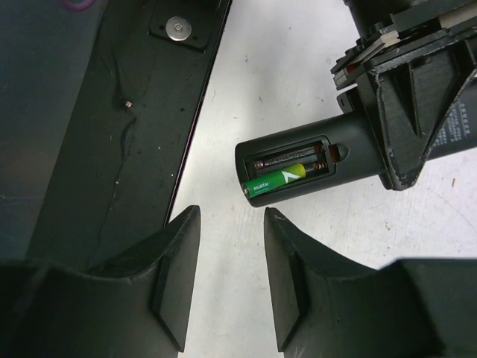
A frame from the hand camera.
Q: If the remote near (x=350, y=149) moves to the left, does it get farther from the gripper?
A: No
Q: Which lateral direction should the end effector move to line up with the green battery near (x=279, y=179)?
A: Right
